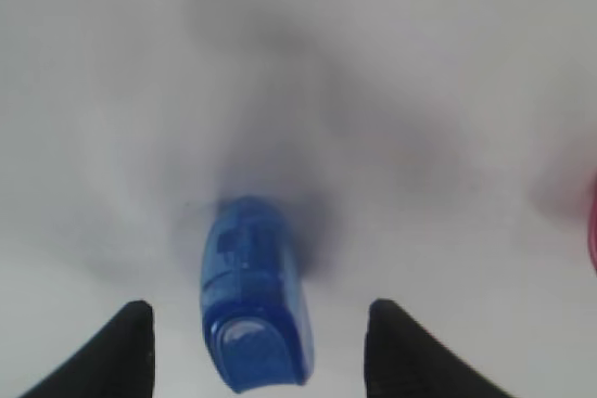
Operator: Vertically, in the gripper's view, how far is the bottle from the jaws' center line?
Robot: Up 1.6 cm
